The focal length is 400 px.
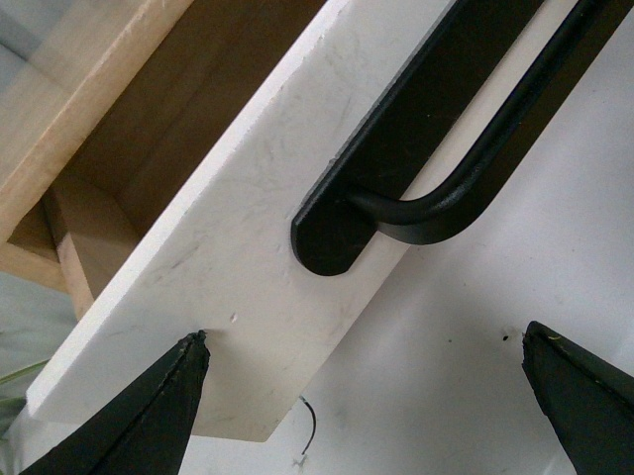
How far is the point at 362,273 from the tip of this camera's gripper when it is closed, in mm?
21

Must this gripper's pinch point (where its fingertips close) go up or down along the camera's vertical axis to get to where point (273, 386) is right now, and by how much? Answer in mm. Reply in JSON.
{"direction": "down", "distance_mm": 22}

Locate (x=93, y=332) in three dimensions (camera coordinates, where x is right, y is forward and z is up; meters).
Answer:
(-0.048, 0.085, -0.019)

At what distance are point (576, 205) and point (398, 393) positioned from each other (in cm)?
15.4

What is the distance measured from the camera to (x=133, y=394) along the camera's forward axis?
0.076m

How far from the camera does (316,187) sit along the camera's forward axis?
0.096 m

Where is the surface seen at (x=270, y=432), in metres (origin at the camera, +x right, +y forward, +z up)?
(-0.015, 0.129, -0.062)

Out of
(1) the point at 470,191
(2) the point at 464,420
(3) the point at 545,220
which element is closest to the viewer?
(1) the point at 470,191

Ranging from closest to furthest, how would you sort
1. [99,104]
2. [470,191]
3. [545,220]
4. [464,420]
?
[470,191] → [99,104] → [464,420] → [545,220]

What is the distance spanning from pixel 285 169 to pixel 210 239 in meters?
0.023

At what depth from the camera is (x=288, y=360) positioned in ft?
0.388

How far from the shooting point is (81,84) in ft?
0.468

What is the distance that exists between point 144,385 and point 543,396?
0.091 meters

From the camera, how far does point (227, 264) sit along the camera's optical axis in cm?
9.3

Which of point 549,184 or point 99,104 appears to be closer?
point 99,104

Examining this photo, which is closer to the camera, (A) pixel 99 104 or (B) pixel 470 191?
(B) pixel 470 191

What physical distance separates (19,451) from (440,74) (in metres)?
0.600

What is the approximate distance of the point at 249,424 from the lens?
12.2 cm

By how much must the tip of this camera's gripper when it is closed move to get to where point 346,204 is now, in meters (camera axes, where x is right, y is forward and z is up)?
(-0.002, -0.003, 0.031)

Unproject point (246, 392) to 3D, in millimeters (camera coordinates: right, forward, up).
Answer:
(-21, 115, -44)

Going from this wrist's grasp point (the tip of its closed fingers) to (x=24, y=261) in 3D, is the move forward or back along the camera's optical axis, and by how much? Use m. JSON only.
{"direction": "forward", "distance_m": 0.050}

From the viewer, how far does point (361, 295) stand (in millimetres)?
122

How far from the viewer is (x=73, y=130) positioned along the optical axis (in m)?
0.144

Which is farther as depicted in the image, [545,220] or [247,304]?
[545,220]

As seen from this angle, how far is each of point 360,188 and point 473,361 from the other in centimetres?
17.0

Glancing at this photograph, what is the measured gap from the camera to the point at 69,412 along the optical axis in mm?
90

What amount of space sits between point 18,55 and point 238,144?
419 mm
